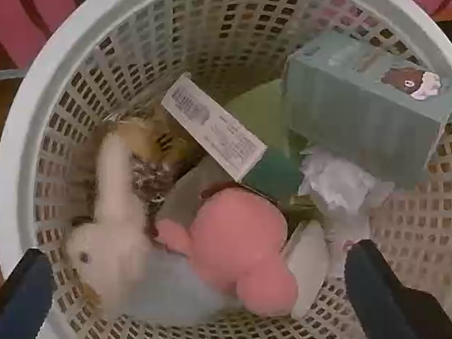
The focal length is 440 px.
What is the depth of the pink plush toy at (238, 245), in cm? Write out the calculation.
Real span ≈ 5.2 cm
Opposite edges: (212, 285), (268, 201)
Span in pixels = √((268 − 212)² + (285 − 201)²) = 101 px
Depth = focal length × real span ÷ span in pixels = 440 × 5.2 ÷ 101 = 22.7 cm
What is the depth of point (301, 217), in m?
0.27
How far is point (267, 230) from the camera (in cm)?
22.0
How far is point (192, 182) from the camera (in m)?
0.25
